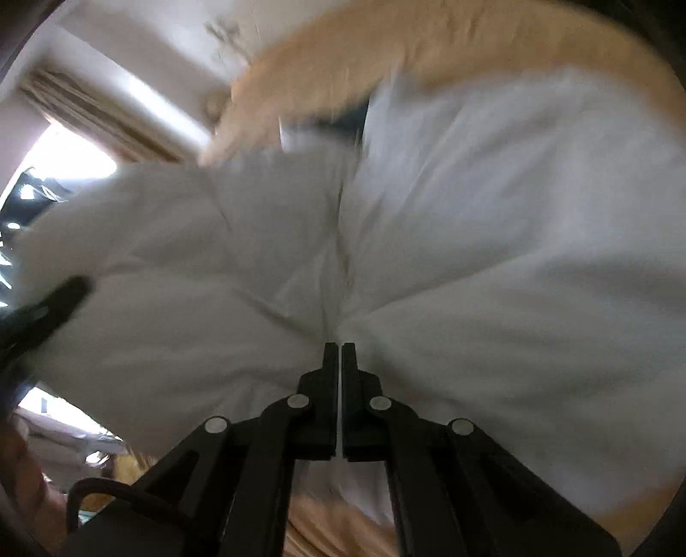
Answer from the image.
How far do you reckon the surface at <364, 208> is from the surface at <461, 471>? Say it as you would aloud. Twenty centimetres.
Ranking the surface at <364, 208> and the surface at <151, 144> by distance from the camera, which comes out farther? The surface at <151, 144>.
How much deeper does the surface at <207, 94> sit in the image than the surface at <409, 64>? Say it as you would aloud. Ninety-eight centimetres.
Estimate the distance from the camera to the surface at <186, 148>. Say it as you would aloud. One hundred forty-five centimetres.
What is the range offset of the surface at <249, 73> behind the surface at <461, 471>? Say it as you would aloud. Ninety-three centimetres.
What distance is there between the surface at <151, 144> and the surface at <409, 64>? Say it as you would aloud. One hundred eighty-seven centimetres.
